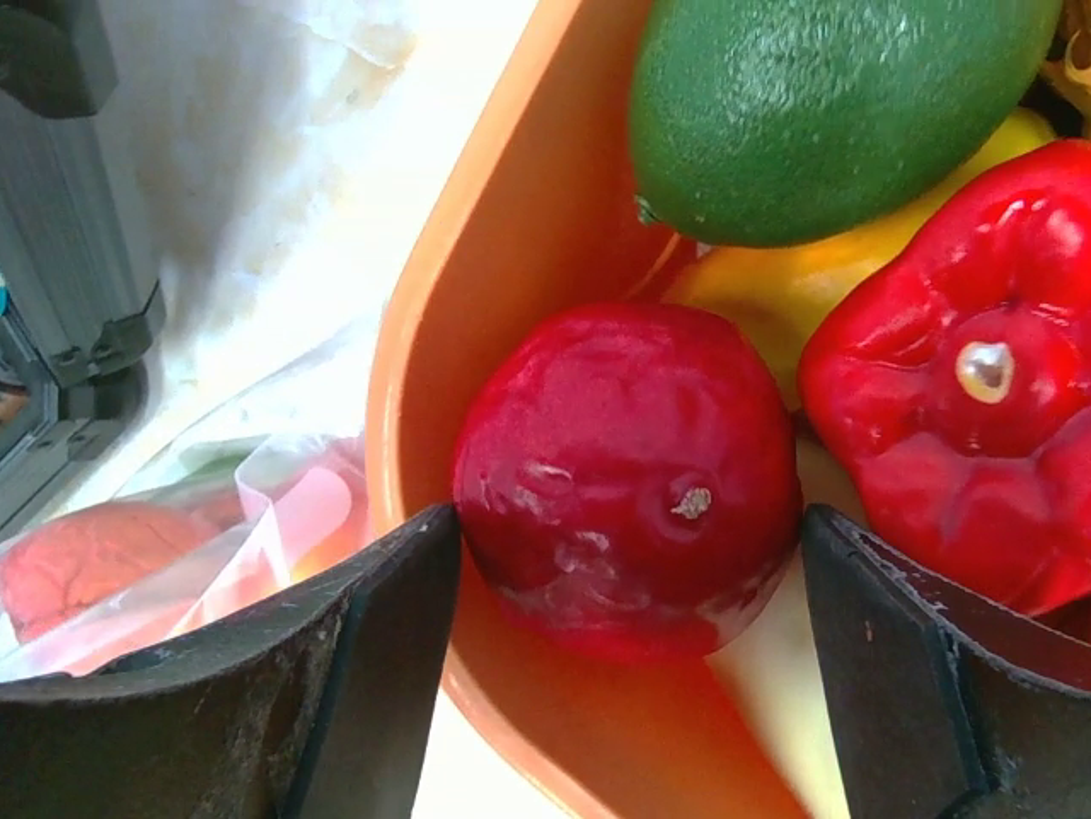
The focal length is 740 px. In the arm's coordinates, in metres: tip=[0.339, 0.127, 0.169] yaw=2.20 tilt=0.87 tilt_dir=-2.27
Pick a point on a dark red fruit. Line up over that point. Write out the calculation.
Dark red fruit: at (628, 468)
Where the gripper would land: (631, 516)
Error right in the picture ≈ 0.005 m
Error up in the picture ≈ 0.011 m
Picture right, in the arm's axes = (cos(yaw), sin(yaw)) = (cos(2.20), sin(2.20)) = (-0.589, 0.808)
Picture up, in the arm's axes = (-sin(yaw), cos(yaw)) = (-0.808, -0.589)
Move = error right · picture right + error up · picture up = 0.005 · (-0.589, 0.808) + 0.011 · (-0.808, -0.589) = (-0.012, -0.002) m
New position = tip + move = (0.339, 0.127) + (-0.012, -0.002) = (0.327, 0.125) m
Length of the move = √((-0.012)² + (-0.002)²) = 0.012 m
Already lined up (within 0.02 m)? 0.012 < 0.02, so yes
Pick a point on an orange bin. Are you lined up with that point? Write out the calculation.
Orange bin: at (508, 256)
Where the gripper would land: (631, 516)
Error right in the picture ≈ -0.027 m
Error up in the picture ≈ 0.053 m
Picture right, in the arm's axes = (cos(yaw), sin(yaw)) = (cos(2.20), sin(2.20)) = (-0.589, 0.808)
Picture up, in the arm's axes = (-sin(yaw), cos(yaw)) = (-0.808, -0.589)
Move = error right · picture right + error up · picture up = -0.027 · (-0.589, 0.808) + 0.053 · (-0.808, -0.589) = (-0.027, -0.053) m
New position = tip + move = (0.339, 0.127) + (-0.027, -0.053) = (0.312, 0.074) m
Length of the move = √((-0.027)² + (-0.053)²) = 0.059 m
Lined up (within 0.02 m)? 0.059 ≥ 0.02, so no
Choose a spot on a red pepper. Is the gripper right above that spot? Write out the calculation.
Red pepper: at (1054, 376)
Where the gripper would land: (631, 516)
Error right in the picture ≈ 0.073 m
Error up in the picture ≈ 0.027 m
Picture right, in the arm's axes = (cos(yaw), sin(yaw)) = (cos(2.20), sin(2.20)) = (-0.589, 0.808)
Picture up, in the arm's axes = (-sin(yaw), cos(yaw)) = (-0.808, -0.589)
Move = error right · picture right + error up · picture up = 0.073 · (-0.589, 0.808) + 0.027 · (-0.808, -0.589) = (-0.065, 0.043) m
New position = tip + move = (0.339, 0.127) + (-0.065, 0.043) = (0.274, 0.170) m
Length of the move = √((-0.065)² + 0.043²) = 0.078 m
Lined up (within 0.02 m)? 0.078 ≥ 0.02, so no
